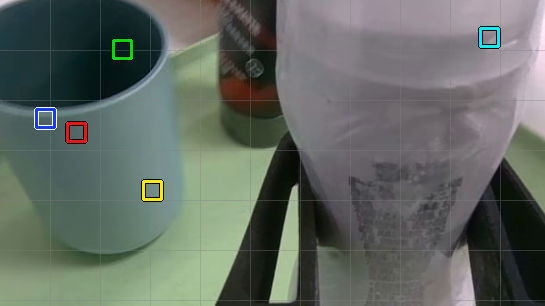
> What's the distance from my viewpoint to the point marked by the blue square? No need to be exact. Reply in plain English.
Approximately 18 centimetres.
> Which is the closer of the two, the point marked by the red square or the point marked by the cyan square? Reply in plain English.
The point marked by the cyan square is the nearer one.
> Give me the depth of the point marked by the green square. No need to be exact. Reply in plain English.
24 centimetres or so.
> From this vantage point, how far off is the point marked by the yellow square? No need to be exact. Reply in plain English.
The camera is 24 centimetres from the point marked by the yellow square.
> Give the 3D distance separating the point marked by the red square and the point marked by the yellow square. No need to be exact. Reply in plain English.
It's about 6 centimetres.
